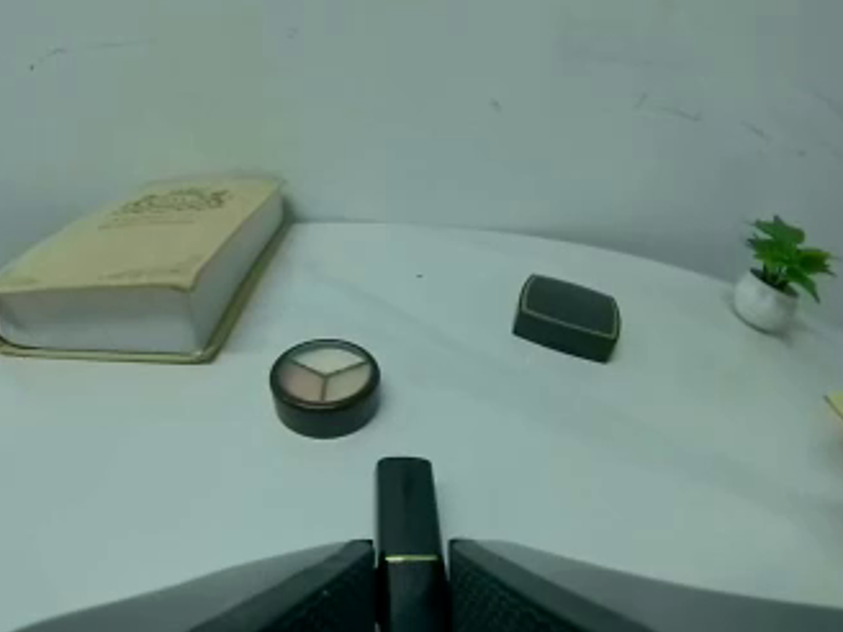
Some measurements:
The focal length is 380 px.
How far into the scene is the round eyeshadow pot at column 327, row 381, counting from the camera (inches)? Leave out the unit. 6.6
